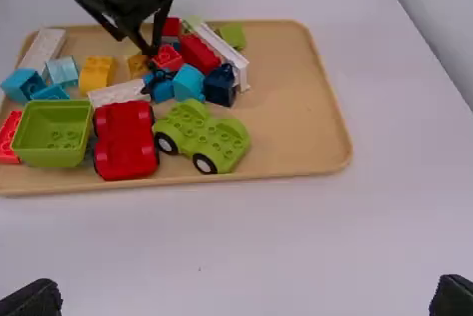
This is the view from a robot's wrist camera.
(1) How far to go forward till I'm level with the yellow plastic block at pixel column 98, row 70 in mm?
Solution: About 386 mm
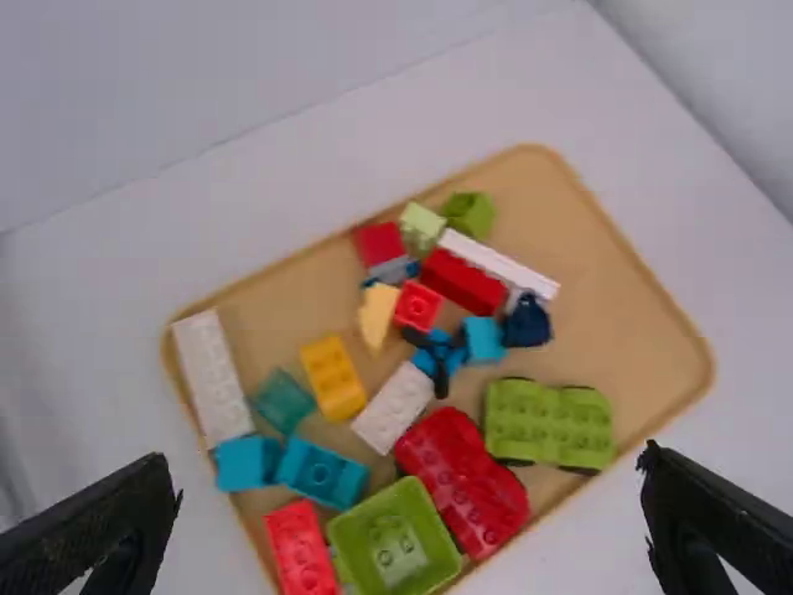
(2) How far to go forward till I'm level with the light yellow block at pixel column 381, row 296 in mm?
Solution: About 256 mm
